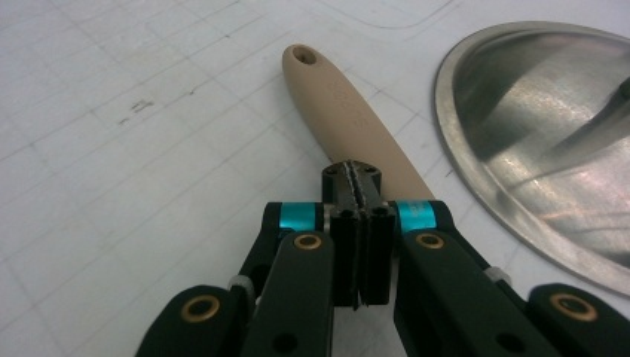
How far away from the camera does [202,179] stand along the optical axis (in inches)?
4.61

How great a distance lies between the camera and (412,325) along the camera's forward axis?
0.217 ft

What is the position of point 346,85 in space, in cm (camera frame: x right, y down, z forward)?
(1.2, -3.4, 12.0)

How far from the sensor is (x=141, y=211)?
0.110 meters

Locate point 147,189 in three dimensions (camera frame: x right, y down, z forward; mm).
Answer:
(-59, 4, 114)

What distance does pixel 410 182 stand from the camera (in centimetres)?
9.7

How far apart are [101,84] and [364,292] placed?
0.460ft

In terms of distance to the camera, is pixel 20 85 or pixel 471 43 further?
pixel 471 43

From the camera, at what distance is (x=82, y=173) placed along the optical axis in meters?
0.116

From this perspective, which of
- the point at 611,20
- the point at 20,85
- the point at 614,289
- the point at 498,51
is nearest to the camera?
the point at 614,289

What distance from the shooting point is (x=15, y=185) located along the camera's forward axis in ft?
0.370

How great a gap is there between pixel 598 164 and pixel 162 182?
0.533ft

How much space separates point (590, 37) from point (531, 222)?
0.411ft

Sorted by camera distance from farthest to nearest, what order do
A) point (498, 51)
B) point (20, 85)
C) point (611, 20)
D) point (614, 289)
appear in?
point (611, 20)
point (498, 51)
point (20, 85)
point (614, 289)

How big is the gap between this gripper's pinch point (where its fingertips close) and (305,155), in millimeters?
23

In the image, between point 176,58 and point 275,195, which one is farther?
point 176,58

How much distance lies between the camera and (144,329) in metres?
0.091

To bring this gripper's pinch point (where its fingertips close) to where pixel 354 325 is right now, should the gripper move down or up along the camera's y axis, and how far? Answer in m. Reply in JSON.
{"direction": "down", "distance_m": 0.036}

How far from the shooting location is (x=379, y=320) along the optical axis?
0.310 feet

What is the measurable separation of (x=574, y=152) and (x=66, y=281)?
0.183 meters

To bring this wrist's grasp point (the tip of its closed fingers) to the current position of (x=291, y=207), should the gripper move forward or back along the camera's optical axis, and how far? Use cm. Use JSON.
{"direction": "back", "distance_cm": 3.3}

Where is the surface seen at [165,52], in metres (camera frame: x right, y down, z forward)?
(-0.070, -0.059, 0.152)

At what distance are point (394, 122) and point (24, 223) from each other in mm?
138

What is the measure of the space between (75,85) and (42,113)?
0.018m

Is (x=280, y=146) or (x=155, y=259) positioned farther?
(x=280, y=146)

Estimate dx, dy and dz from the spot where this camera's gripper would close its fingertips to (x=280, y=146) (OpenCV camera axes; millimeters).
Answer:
(-22, -19, 14)

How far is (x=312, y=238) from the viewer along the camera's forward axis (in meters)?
0.068
